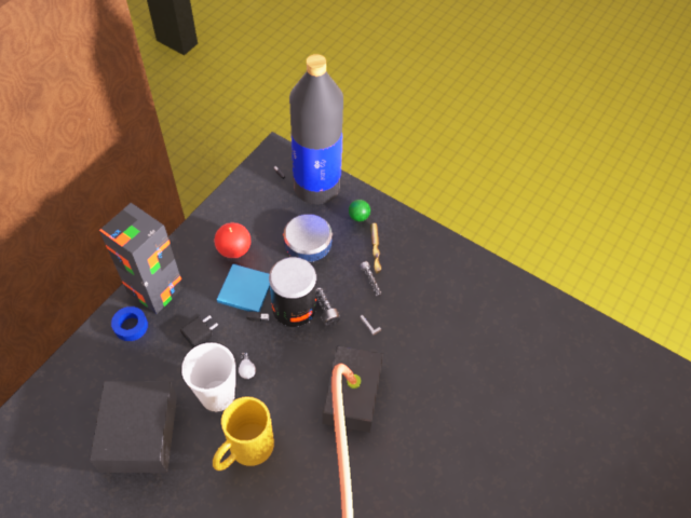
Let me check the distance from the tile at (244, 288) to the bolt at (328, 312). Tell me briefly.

Somewhere around 0.16m.

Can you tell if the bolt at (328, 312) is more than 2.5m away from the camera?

No.

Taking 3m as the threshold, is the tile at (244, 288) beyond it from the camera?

No.

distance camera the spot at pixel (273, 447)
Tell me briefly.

Roughly 1.12m from the viewpoint.

